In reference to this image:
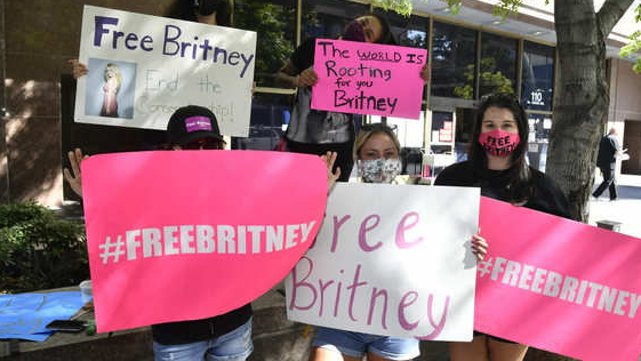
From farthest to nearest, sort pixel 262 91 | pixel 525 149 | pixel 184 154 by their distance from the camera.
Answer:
pixel 262 91 > pixel 525 149 > pixel 184 154

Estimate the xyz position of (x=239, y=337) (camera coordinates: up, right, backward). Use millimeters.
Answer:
(-644, -331, -2278)

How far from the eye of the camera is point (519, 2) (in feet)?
20.1

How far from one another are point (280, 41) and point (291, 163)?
35.5 ft

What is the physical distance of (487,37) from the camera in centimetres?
1688

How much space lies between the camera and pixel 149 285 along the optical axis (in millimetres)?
2114

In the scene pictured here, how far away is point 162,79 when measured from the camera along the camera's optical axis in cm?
325

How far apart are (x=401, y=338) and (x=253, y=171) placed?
971 mm

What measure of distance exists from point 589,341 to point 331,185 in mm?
1403

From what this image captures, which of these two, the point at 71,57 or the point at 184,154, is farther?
the point at 71,57

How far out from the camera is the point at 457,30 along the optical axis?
1593 cm

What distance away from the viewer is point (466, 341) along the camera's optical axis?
7.59ft

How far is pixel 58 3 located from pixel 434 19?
31.3 feet

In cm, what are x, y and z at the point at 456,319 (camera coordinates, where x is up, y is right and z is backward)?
(-60, 59, -234)

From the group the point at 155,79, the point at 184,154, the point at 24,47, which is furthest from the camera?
the point at 24,47

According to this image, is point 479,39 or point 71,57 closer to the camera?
point 71,57

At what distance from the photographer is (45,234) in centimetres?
417

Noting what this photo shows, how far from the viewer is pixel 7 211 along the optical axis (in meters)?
4.33

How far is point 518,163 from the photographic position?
2653 millimetres

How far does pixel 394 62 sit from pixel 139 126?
1646 mm

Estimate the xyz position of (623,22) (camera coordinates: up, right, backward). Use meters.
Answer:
(5.99, 11.45, -20.07)

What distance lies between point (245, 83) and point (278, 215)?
1502 millimetres

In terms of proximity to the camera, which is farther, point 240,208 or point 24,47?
point 24,47
